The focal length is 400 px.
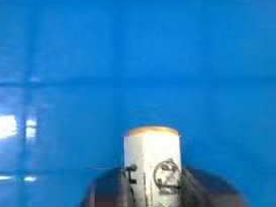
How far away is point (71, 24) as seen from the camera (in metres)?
0.137

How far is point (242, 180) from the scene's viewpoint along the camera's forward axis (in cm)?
12.3

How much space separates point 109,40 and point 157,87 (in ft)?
0.074

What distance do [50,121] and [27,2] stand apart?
44mm

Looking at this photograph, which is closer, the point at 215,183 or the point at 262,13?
the point at 215,183

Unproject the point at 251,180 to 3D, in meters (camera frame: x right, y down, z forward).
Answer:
(0.034, 0.023, 0.123)

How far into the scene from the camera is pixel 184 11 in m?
0.143

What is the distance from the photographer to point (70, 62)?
0.132m

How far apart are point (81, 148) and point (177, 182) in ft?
0.120

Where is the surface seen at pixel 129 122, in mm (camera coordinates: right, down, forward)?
(-3, 6, 126)

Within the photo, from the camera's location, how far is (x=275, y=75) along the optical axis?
13.8cm

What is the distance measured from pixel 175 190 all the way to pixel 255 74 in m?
0.059

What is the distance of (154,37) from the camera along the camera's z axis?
138 millimetres

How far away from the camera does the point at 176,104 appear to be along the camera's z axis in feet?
0.426

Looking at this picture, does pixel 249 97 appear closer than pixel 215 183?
No

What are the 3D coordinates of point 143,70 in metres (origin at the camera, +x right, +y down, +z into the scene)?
(0.002, -0.010, 0.133)

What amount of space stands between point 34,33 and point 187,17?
0.170ft

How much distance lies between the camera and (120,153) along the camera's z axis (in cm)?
12.1

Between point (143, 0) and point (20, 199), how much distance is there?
0.258 feet

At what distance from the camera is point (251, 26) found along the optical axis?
0.144 m
